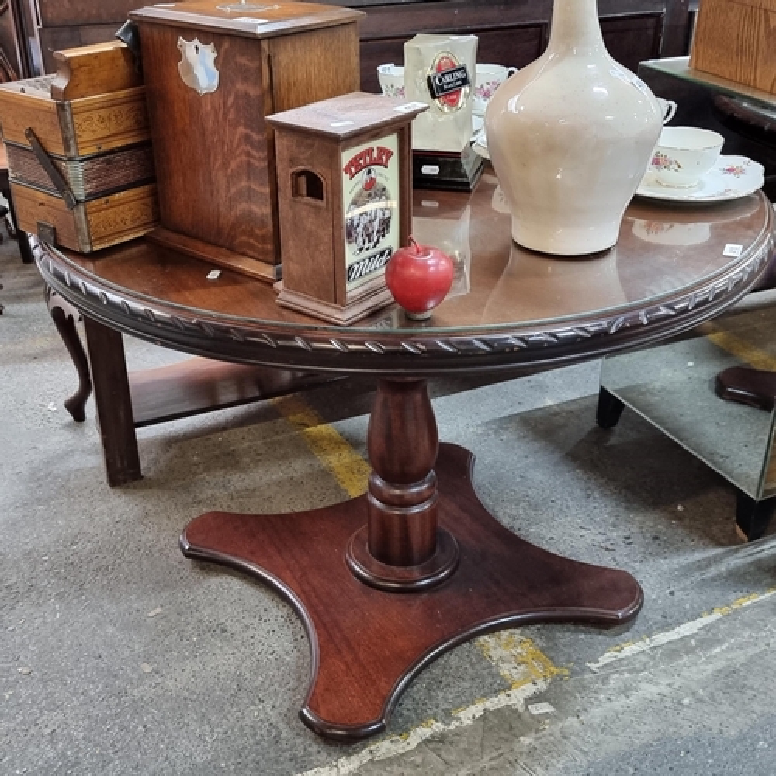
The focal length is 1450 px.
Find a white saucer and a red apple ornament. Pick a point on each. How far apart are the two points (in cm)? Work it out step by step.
White saucer: pixel (710, 183), depth: about 223.7 cm
Red apple ornament: pixel (419, 278), depth: about 181.2 cm
Difference across the image: about 49.1 cm
Depth difference = 223.7 - 181.2 = 42.5 cm
Distance = sqrt(difference across the image^2 + depth difference^2) = sqrt(49.1^2 + 42.5^2) = 64.9 cm
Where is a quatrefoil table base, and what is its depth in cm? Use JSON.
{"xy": [418, 592], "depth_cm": 235.5}
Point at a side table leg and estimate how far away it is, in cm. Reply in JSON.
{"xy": [114, 404], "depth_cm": 265.6}
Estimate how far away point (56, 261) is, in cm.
203.9
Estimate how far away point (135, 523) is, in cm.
263.4
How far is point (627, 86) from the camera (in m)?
1.93
